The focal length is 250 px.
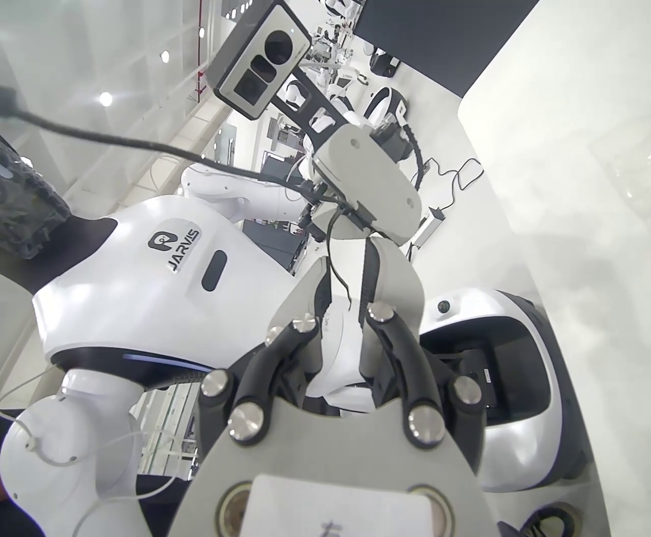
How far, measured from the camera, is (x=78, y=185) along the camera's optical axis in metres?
4.444

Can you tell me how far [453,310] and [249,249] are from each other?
69.9cm

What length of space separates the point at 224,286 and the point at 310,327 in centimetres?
32.4

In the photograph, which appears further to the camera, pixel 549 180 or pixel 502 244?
pixel 502 244

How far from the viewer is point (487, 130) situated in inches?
19.12

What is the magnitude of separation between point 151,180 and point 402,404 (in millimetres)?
7735

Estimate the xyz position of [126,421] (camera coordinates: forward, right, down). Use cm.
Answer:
(29.5, -27.7, 21.8)

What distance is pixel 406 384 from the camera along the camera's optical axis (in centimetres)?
6.7

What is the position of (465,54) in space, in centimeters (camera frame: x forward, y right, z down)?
(135.9, 74.1, -115.5)

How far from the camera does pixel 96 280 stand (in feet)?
0.960

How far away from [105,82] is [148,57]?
1292 millimetres

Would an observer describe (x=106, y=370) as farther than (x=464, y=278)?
No

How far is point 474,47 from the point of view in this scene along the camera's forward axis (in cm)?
133.0

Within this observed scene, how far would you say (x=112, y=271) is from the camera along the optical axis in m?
0.298

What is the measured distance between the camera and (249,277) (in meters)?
0.411

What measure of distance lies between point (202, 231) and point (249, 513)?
1.248 feet

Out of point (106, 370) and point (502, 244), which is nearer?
point (106, 370)

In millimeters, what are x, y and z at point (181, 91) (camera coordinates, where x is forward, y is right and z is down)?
(6309, -4177, -4483)

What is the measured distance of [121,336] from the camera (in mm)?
277

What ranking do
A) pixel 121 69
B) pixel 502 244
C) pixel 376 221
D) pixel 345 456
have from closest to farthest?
1. pixel 345 456
2. pixel 376 221
3. pixel 502 244
4. pixel 121 69

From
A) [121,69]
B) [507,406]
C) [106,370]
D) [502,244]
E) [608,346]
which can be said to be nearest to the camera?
[608,346]

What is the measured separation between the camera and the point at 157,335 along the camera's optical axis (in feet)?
0.967

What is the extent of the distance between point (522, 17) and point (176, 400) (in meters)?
6.183
